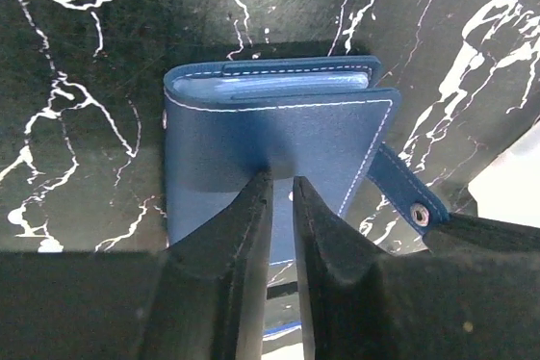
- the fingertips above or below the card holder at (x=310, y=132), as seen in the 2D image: below
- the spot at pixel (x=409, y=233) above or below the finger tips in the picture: below
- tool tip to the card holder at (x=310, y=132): 1 inch
